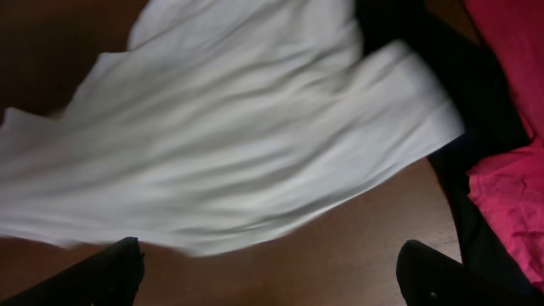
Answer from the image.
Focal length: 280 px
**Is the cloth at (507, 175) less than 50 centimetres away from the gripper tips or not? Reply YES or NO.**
YES

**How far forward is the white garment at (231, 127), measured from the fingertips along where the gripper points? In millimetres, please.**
282

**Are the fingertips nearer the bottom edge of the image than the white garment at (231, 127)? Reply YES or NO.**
YES

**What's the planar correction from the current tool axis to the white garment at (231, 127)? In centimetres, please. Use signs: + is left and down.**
5.3, 5.3

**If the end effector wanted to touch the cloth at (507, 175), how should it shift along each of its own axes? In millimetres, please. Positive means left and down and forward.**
-271, 83, 204

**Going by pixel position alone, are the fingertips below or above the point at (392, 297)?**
above

